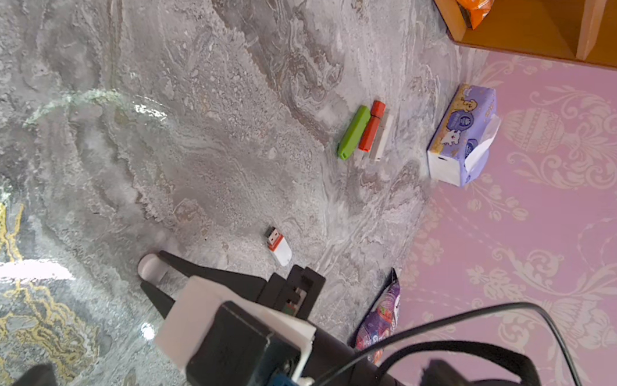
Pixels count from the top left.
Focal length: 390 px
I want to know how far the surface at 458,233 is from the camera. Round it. 86 centimeters
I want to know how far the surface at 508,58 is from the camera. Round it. 86 centimeters
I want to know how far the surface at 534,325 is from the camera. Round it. 80 centimeters
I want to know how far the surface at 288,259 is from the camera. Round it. 40 centimeters
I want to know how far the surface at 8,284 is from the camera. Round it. 18 centimeters
